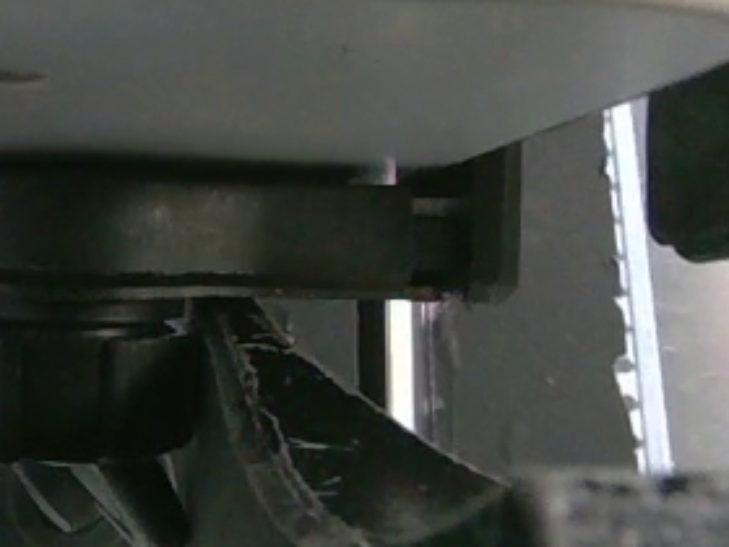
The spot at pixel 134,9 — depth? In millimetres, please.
51
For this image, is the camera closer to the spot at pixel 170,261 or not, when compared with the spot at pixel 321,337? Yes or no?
yes
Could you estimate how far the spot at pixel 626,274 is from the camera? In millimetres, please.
361
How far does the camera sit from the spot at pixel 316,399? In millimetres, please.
93
